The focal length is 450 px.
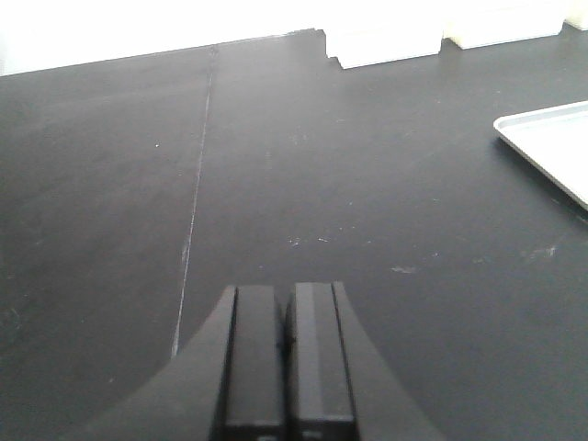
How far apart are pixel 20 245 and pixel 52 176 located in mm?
110

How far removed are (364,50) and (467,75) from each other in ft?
0.424

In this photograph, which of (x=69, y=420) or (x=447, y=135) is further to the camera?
(x=447, y=135)

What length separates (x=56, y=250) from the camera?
14.36 inches

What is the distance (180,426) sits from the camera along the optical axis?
0.211ft

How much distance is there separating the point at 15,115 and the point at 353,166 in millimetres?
481

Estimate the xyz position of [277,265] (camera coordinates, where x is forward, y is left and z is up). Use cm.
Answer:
(31.9, 0.5, -4.4)

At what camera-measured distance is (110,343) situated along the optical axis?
0.283 meters

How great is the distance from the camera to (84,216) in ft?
1.308

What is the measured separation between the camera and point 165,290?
1.026 feet

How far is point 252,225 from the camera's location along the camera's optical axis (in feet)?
1.177

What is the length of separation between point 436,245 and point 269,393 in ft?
0.846

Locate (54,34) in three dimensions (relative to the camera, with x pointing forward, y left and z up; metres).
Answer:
(0.730, 0.366, 0.268)

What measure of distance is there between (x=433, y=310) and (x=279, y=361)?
20.8 centimetres

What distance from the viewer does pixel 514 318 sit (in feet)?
0.854

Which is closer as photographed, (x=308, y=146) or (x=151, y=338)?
(x=151, y=338)

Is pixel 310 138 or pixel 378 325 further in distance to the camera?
pixel 310 138

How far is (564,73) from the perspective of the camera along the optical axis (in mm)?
498

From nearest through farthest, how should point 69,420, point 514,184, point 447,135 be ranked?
point 69,420
point 514,184
point 447,135

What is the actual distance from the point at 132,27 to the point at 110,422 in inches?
30.43

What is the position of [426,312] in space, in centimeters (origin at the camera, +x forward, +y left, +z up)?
(27.0, -8.5, -6.6)

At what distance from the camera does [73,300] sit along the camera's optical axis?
317 millimetres

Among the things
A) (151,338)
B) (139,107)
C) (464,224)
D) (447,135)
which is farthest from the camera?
(139,107)
